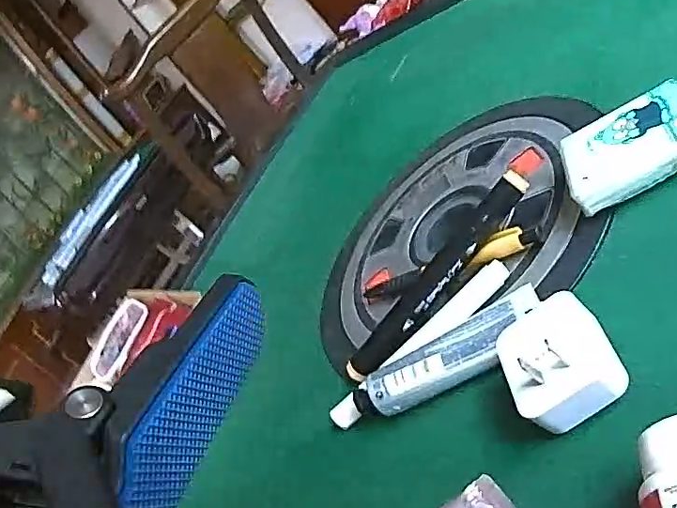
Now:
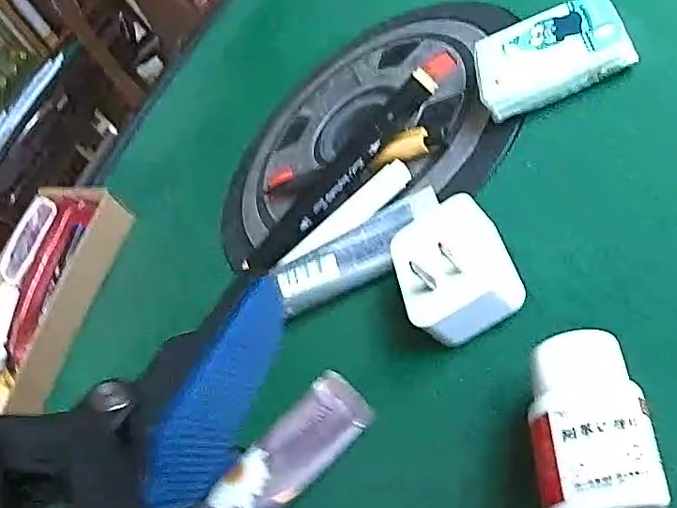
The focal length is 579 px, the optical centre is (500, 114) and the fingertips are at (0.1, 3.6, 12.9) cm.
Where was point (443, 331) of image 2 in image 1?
[552, 421]
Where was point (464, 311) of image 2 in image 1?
[571, 401]
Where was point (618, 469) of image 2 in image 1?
out of view
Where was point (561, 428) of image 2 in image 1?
[671, 503]
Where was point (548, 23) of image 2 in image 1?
[630, 115]
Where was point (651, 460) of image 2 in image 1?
out of view
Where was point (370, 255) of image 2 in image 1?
[475, 353]
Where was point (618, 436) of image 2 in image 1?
out of view
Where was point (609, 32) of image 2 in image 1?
out of view
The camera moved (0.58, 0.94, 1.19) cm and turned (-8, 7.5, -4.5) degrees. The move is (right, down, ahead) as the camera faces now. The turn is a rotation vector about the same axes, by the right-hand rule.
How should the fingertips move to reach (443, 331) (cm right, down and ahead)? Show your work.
Same point in image 1: (552, 421)
Lens distortion: too large to triangulate
Estimated depth ≈ 20.1 cm
Right of the camera ≈ -2.1 cm
Down from the camera ≈ 8.0 cm
Offset = (right, down, depth) - fingertips = (-2.1, 8.0, 20.1) - (0.1, 3.6, 12.9) = (-2.2, 4.4, 7.2) cm
Between the fingers? no
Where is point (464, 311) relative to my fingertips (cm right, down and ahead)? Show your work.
Same point in image 1: (571, 401)
Lens distortion: too large to triangulate
Estimated depth ≈ 19.8 cm
Right of the camera ≈ -1.3 cm
Down from the camera ≈ 7.0 cm
Offset = (right, down, depth) - fingertips = (-1.3, 7.0, 19.8) - (0.1, 3.6, 12.9) = (-1.4, 3.4, 6.9) cm
Between the fingers? no
